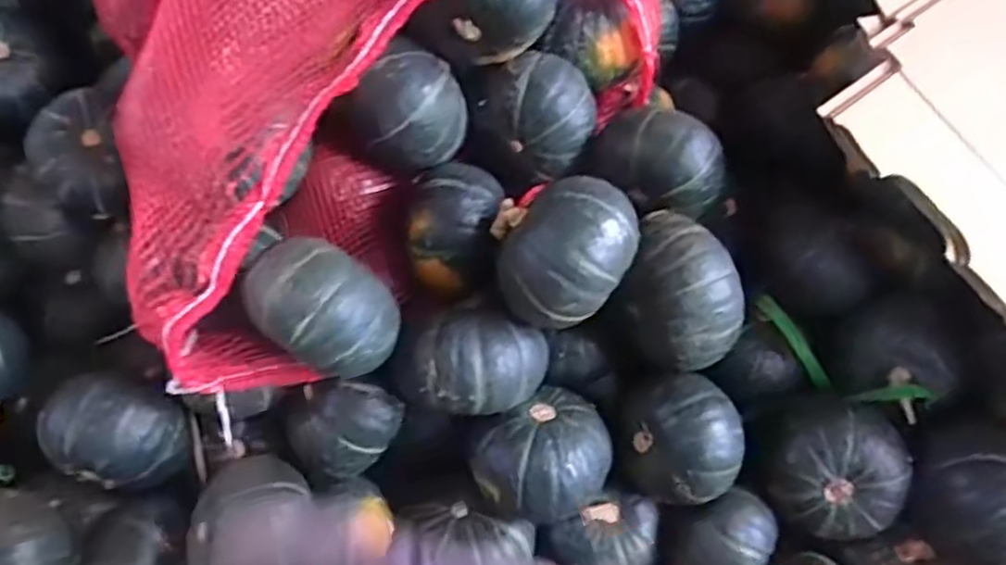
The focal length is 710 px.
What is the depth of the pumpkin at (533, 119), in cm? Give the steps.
Edges: (533, 50), (533, 185)
True span ≈ 9.4 cm
Span in pixels = 185 - 50 = 135 px
Distance from the camera = focal length · true span / span in pixels = 710 · 9.4 / 135 = 49.4 cm
